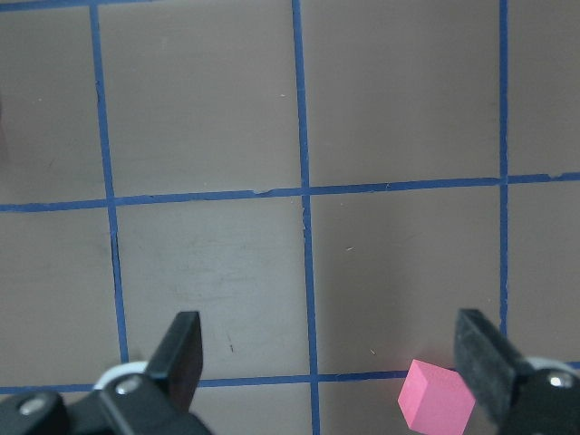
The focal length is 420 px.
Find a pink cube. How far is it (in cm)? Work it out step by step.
Pixel: (436, 399)
Endpoints: (402, 389), (469, 414)
Size in pixels = √((469 − 402)² + (414 − 389)²) = 72 px
Physical size ≈ 7.9 cm
Depth = focal length × physical size ÷ size in pixels = 420 × 7.9 ÷ 72 = 46.1 cm
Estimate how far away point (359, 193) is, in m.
0.510
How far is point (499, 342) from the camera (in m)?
0.118
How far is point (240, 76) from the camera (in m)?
0.498
